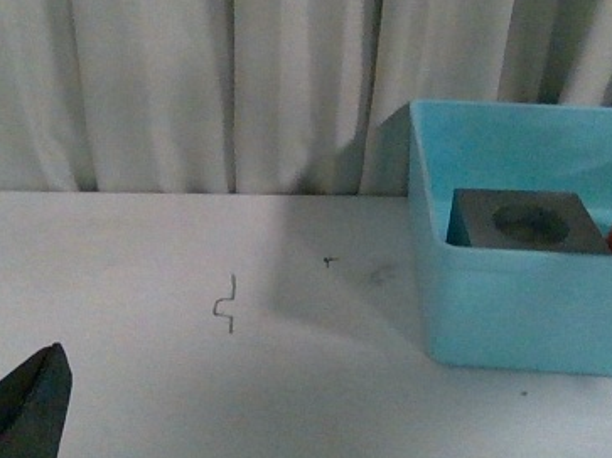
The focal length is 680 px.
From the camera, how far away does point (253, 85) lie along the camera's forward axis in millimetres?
579

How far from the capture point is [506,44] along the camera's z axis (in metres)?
0.583

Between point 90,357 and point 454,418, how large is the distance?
0.250m

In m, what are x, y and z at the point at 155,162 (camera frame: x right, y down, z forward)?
(-0.142, -0.063, 0.630)

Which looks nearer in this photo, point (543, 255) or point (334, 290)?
point (543, 255)

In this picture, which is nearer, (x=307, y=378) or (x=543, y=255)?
(x=543, y=255)

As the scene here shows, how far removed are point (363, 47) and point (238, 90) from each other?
0.113 m

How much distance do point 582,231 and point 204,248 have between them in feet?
0.973

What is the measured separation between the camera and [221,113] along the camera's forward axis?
0.605 meters

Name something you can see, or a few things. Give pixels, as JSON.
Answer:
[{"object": "box", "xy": [606, 302]}]

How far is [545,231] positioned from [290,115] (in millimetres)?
241

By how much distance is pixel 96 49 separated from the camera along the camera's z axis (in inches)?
21.83

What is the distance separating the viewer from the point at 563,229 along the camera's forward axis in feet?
1.549

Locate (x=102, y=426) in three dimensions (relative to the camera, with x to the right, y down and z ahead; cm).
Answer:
(-12.8, 12.4, 41.7)

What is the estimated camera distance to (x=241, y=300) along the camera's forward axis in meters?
0.523

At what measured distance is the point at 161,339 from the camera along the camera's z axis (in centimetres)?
48.5

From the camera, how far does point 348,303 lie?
0.523 metres

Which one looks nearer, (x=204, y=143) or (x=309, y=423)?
(x=309, y=423)
